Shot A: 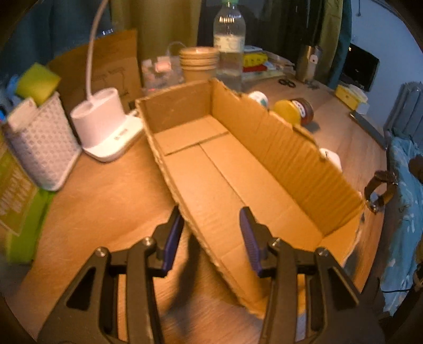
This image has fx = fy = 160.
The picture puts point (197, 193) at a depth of 17.0 centimeters.
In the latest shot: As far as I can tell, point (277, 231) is 13.9 centimeters from the camera.
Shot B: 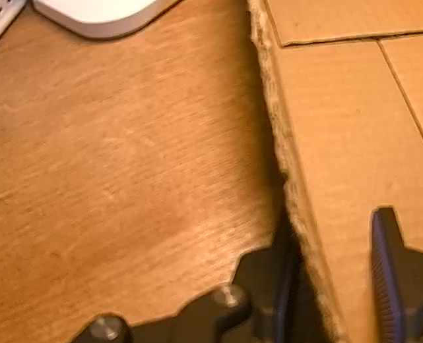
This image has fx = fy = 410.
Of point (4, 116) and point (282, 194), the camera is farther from point (4, 116).
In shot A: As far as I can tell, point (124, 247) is 13.1 centimeters from the camera.
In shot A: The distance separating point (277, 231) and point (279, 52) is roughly 124.0 centimeters.
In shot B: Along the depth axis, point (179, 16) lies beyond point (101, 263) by 6.9 centimeters.
